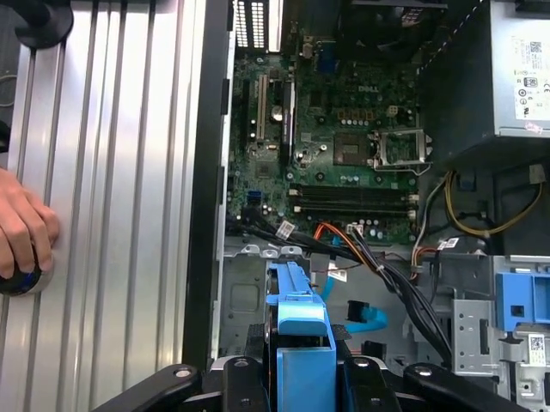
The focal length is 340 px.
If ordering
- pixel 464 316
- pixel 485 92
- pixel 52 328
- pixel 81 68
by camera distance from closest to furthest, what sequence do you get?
pixel 464 316, pixel 485 92, pixel 52 328, pixel 81 68

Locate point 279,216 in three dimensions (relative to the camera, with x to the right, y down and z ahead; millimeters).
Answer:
(8, 9, 424)

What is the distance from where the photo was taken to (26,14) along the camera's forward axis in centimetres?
44.1

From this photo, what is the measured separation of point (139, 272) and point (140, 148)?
164 millimetres

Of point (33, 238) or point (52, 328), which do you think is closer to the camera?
point (33, 238)

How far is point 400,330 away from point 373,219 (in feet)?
0.46

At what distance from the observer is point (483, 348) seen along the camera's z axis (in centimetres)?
27.1

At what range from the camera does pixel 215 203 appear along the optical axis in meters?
0.27

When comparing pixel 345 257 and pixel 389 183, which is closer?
pixel 345 257

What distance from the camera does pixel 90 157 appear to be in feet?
1.48

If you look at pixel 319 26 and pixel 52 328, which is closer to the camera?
pixel 319 26

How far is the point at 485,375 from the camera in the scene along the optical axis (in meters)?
0.27

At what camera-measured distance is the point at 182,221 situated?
1.458 feet

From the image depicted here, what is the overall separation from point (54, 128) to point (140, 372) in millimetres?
341

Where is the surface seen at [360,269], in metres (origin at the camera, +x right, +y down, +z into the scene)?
(0.107, 0.073, 0.415)

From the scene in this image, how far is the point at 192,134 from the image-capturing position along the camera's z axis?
458 mm

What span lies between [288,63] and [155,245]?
29.5 centimetres

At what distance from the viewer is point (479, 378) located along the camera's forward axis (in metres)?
0.28

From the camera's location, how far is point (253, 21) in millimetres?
386

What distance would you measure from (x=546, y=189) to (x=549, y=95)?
10.3 cm

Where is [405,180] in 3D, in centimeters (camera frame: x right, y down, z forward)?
(16.9, -3.7, 43.4)

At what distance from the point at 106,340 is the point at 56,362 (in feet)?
0.22

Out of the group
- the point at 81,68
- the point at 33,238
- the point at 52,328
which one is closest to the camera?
the point at 33,238
